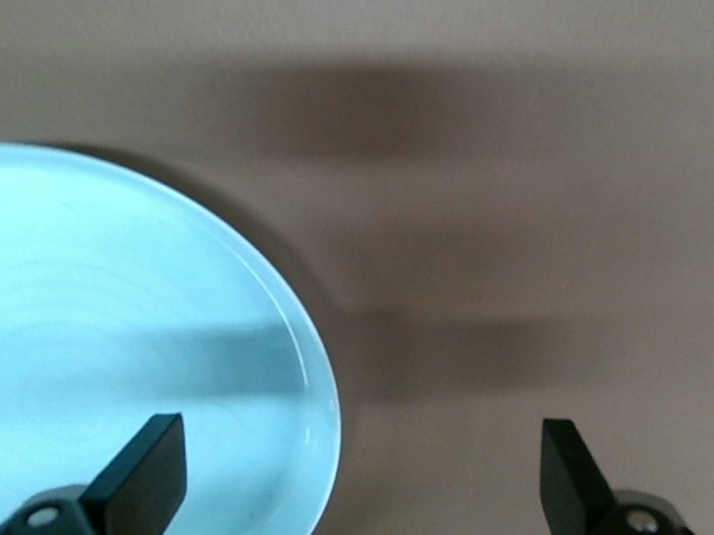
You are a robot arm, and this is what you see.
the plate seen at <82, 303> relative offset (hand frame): left by 98 millimeters, up by 24 millimeters, forward by 43 millimeters
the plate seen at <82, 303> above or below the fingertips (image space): above
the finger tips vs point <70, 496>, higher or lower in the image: higher
